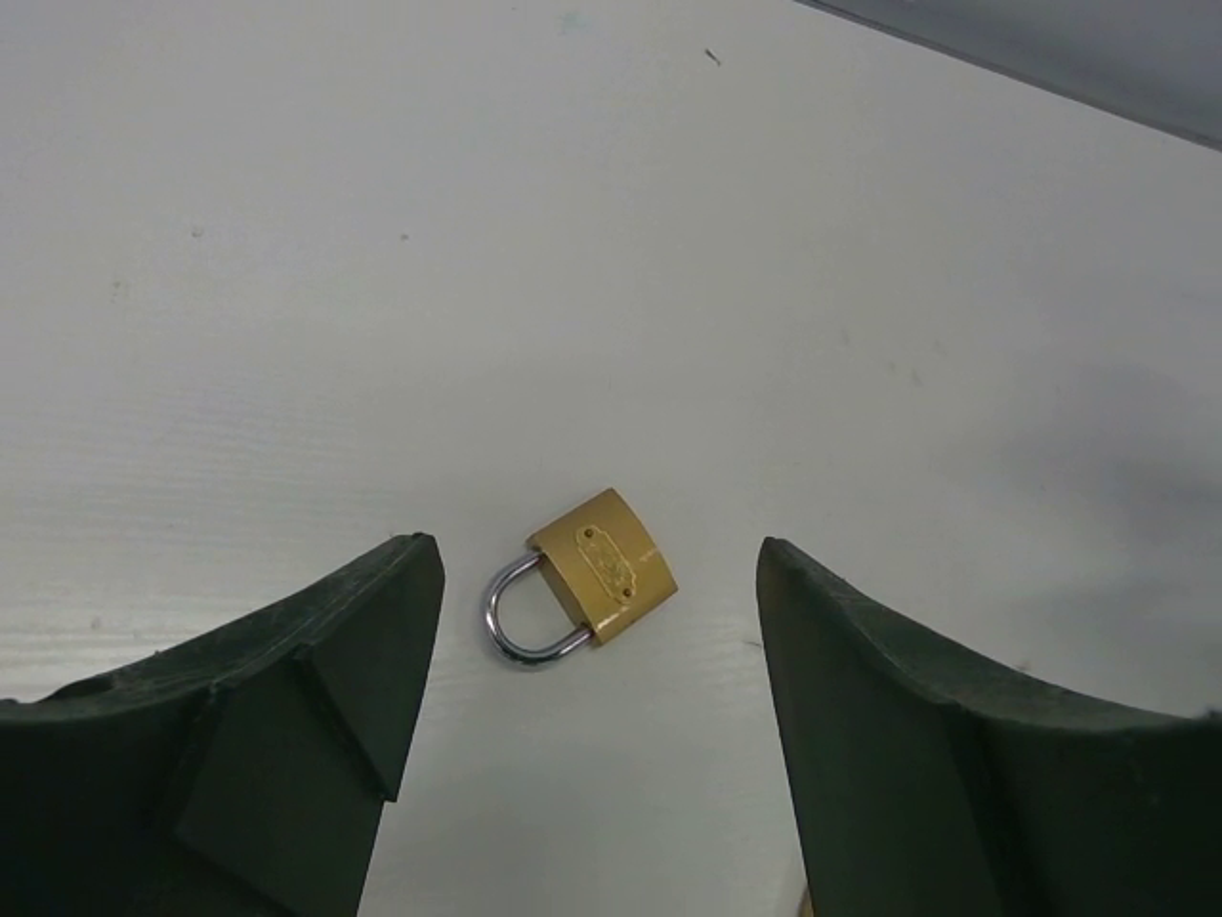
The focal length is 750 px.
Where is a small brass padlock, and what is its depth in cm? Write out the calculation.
Location: (596, 554)
Edges: (493, 637), (649, 537)
Apparent size = √((649 - 493)² + (637 - 537)²) = 185 px
Real size ≈ 6.8 cm
Depth = focal length × real size / apparent size = 750 × 6.8 / 185 = 27.6 cm
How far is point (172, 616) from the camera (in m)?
0.232
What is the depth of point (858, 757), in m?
0.084
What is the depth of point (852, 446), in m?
0.362
